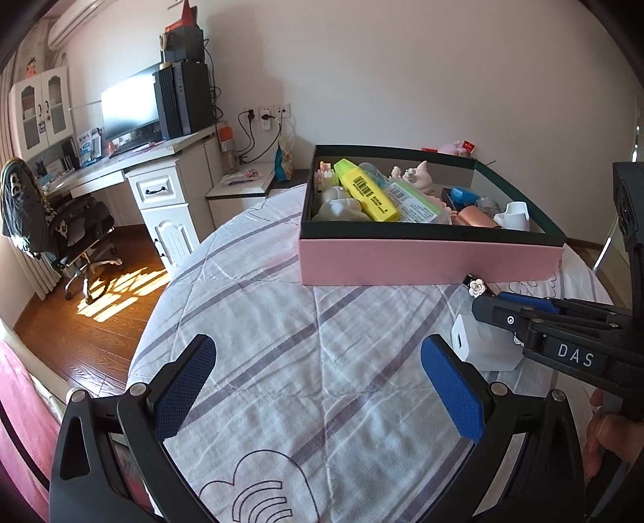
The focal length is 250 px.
Query: Find the depth of the spot at (403,416).
Result: ~11.5 centimetres
Query: Give me the depth of the spot at (413,295).
Result: ~18.9 centimetres
Query: how much behind the spot at (312,387) is the spot at (142,108)
Result: ~78.0 centimetres
Query: How far apart are the spot at (142,108) and the spot at (413,295) in real space, point to point?
Result: ~155.2 centimetres
